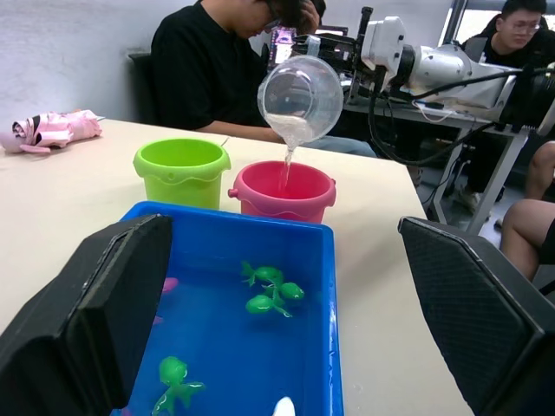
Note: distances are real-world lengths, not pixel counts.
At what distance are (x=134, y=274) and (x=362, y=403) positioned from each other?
0.793 feet

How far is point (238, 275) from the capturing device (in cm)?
33.9

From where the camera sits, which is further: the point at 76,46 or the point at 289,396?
the point at 76,46

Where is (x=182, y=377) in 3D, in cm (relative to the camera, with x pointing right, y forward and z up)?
(-6.1, 22.5, -11.3)

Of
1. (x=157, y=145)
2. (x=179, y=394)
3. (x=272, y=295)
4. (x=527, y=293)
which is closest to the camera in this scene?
(x=527, y=293)

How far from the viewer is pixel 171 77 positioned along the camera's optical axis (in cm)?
92.8

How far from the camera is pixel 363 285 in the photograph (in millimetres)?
370

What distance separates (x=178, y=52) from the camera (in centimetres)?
91.7

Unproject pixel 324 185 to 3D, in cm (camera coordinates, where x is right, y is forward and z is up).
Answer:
(5.8, 39.7, 2.6)

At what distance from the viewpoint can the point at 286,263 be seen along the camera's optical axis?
0.33m

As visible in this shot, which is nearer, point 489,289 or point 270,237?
point 489,289

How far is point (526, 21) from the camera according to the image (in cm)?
133.8

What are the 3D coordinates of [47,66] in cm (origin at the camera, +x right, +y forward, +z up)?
(-47.4, 70.6, 29.7)

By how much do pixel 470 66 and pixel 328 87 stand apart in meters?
0.16

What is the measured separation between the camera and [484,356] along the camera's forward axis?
0.07 m

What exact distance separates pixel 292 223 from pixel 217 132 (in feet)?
2.37

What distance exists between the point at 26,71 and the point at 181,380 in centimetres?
72.2

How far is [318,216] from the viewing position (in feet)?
1.18

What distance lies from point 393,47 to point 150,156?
31.3 cm

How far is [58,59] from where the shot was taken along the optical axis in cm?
72.6

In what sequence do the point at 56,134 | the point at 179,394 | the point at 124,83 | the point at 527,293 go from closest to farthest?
1. the point at 527,293
2. the point at 179,394
3. the point at 56,134
4. the point at 124,83

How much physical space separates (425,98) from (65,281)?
1.426ft

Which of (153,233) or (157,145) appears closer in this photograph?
(153,233)
